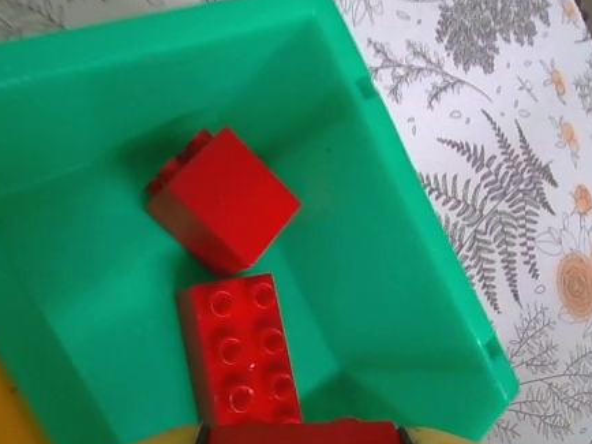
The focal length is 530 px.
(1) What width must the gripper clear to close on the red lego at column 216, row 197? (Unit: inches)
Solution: 1.7 in.
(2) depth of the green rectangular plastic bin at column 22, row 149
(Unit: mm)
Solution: 142 mm.
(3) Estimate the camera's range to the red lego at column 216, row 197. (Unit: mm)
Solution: 175 mm.
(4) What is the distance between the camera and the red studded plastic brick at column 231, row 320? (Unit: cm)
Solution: 18.3 cm.
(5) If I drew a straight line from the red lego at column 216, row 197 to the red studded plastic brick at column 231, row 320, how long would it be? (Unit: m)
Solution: 0.042 m.
